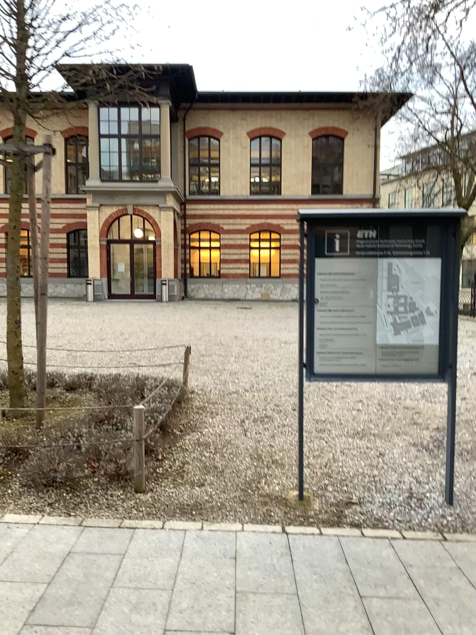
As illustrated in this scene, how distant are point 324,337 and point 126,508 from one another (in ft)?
5.63

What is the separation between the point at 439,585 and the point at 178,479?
192 centimetres

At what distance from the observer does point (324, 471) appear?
13.5 ft

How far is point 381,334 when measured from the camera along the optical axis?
3604mm

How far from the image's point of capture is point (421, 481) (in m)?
3.92

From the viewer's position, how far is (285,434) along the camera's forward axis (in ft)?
15.9

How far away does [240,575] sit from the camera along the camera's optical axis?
264 centimetres

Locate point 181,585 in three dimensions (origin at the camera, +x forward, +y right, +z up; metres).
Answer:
(2.53, -0.27, -1.32)

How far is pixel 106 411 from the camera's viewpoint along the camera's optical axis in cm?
483

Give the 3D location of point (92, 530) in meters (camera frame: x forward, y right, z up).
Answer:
(3.07, -0.85, -1.28)

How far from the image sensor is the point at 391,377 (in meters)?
3.56

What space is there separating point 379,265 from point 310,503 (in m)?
1.68

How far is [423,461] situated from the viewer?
168 inches

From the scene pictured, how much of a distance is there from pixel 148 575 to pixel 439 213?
2766 millimetres

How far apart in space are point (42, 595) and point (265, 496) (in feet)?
5.40

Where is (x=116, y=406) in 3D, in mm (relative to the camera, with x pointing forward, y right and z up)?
(4953, -1136, -907)

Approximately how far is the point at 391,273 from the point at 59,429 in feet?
9.55

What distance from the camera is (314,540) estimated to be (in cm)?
306
